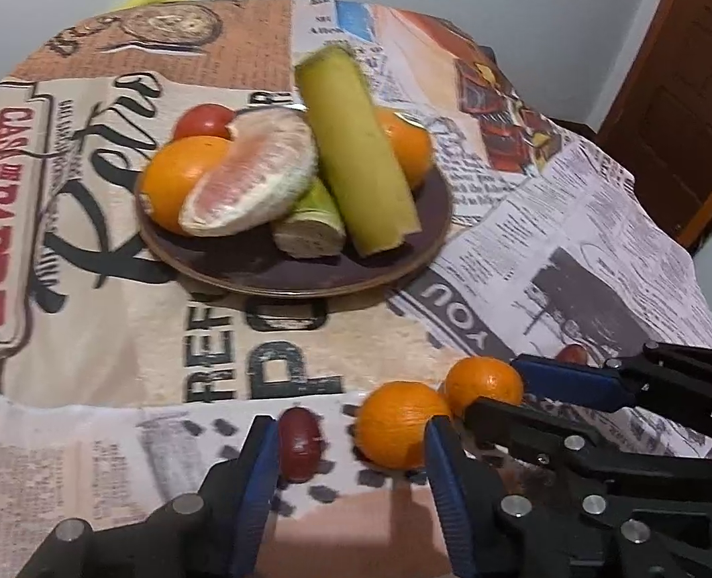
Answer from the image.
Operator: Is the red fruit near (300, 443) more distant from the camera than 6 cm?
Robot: Yes.
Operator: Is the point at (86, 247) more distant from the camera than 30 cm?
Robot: No.
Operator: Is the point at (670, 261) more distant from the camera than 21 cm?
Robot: Yes.
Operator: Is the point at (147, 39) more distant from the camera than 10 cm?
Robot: Yes.
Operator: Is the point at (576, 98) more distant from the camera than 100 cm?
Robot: Yes.
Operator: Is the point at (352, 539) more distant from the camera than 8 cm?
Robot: Yes.
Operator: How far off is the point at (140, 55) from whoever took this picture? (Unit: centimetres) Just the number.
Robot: 33.8
